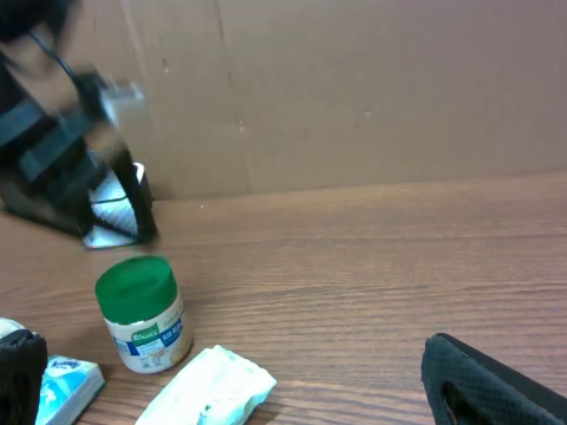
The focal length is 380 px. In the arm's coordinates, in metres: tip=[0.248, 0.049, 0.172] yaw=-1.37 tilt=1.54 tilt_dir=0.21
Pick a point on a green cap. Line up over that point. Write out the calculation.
Green cap: at (135, 288)
Where the gripper would land: below the image
Offset right in the image ≈ -0.107 m
Offset up in the image ≈ 0.181 m
Image right, in the arm's axes = (cos(yaw), sin(yaw)) = (cos(-1.37), sin(-1.37)) = (0.199, -0.980)
Image up, in the arm's axes = (-sin(yaw), cos(yaw)) = (0.980, 0.199)
Move = offset right × image right + offset up × image up = -0.107 × (0.199, -0.980) + 0.181 × (0.980, 0.199) = (0.156, 0.141) m
Goal = tip + move = (0.248, 0.049) + (0.156, 0.141) = (0.404, 0.190) m
Distance to move = √(0.156² + 0.141²) = 0.210 m
Lined up before the move (within 0.02 m)? 0.210 ≥ 0.02, so no
